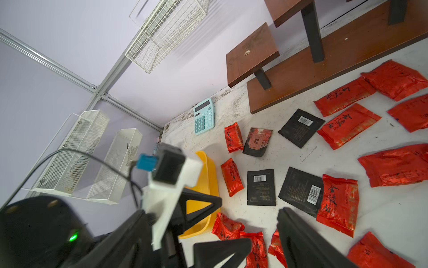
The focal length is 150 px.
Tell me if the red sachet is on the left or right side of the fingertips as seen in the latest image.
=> right
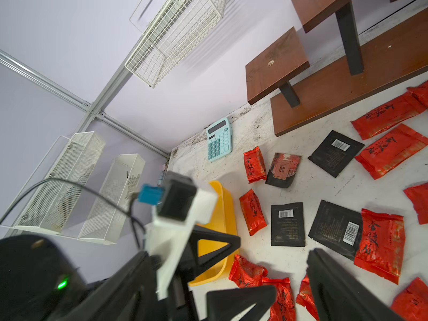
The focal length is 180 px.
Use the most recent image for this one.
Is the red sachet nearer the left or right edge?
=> right
